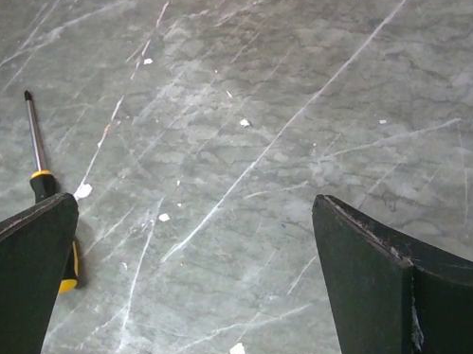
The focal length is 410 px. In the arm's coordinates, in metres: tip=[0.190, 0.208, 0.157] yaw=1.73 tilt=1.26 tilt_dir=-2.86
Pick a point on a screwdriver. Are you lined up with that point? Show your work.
Screwdriver: pixel (42, 180)
Where the gripper would land, going straight down: (278, 253)
Offset right in the picture ~ -0.189 m
Offset up in the picture ~ 0.064 m
Picture right, in the arm's axes = (cos(yaw), sin(yaw)) = (cos(1.73), sin(1.73)) = (-0.159, 0.987)
Picture up, in the arm's axes = (-sin(yaw), cos(yaw)) = (-0.987, -0.159)
Move = offset right * picture right + offset up * picture up = -0.189 * (-0.159, 0.987) + 0.064 * (-0.987, -0.159) = (-0.033, -0.197) m
New position = tip + move = (0.190, 0.208) + (-0.033, -0.197) = (0.157, 0.011) m
Length of the move = sqrt((-0.033)**2 + (-0.197)**2) = 0.200 m
Lined up (within 0.02 m)? 0.200 >= 0.02, so no
